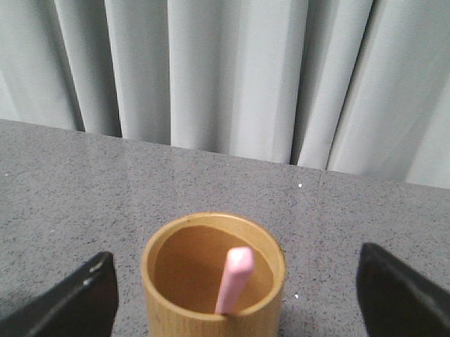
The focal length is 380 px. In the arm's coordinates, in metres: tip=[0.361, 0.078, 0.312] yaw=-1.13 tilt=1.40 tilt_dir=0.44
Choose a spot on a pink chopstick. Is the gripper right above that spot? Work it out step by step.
Pink chopstick: pixel (239, 263)
Where the gripper would land: (244, 276)
Gap right in the image ≈ -0.001 m
Gap up in the image ≈ -0.003 m
Image right, in the arm's axes = (cos(yaw), sin(yaw)) = (cos(-1.13), sin(-1.13)) = (0.427, -0.904)
Image up, in the arm's axes = (-sin(yaw), cos(yaw)) = (0.904, 0.427)
Move = gap right × image right + gap up × image up = -0.001 × (0.427, -0.904) + (-0.003) × (0.904, 0.427) = (-0.003, 0.000) m
Goal = tip + move = (0.361, 0.078) + (-0.003, 0.000) = (0.358, 0.078) m
Distance to move = √((-0.003)² + 0.000²) = 0.003 m
Lined up (within 0.02 m)? 0.003 < 0.02, so yes
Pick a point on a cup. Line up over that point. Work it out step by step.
Cup: pixel (184, 256)
Where the gripper would land: (244, 276)
Gap right in the image ≈ -0.038 m
Gap up in the image ≈ 0.107 m
Image right, in the arm's axes = (cos(yaw), sin(yaw)) = (cos(-1.13), sin(-1.13)) = (0.427, -0.904)
Image up, in the arm's axes = (-sin(yaw), cos(yaw)) = (0.904, 0.427)
Move = gap right × image right + gap up × image up = -0.038 × (0.427, -0.904) + 0.107 × (0.904, 0.427) = (0.081, 0.080) m
Goal = tip + move = (0.361, 0.078) + (0.081, 0.080) = (0.442, 0.158) m
Distance to move = √(0.081² + 0.080²) = 0.114 m
Lined up to begin with (within 0.02 m)? 0.114 ≥ 0.02, so no
